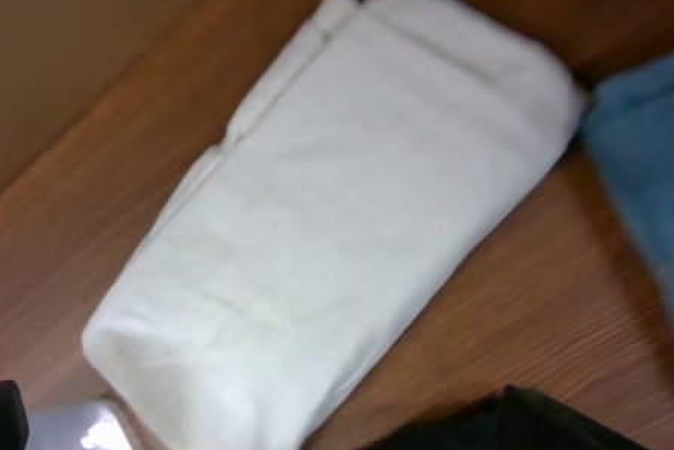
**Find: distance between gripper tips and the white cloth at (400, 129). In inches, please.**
~9.6 inches

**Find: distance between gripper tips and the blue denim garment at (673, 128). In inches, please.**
~10.9 inches

